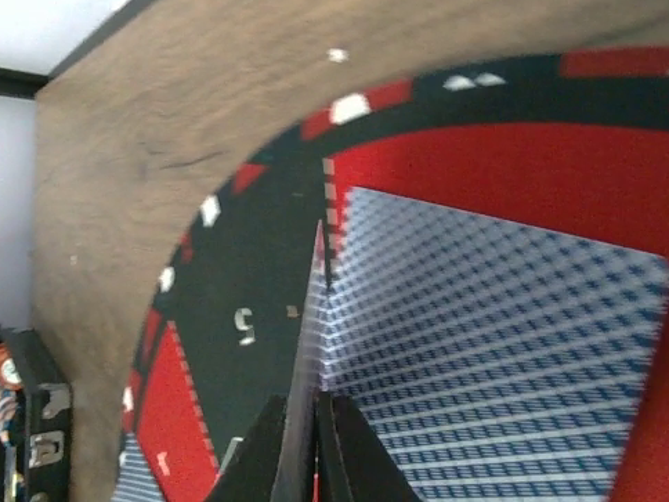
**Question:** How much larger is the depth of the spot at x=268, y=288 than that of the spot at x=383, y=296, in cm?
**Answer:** 5.4

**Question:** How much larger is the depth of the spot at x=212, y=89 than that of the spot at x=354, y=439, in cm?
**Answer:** 15.0

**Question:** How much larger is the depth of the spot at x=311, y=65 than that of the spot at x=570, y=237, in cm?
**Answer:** 6.8

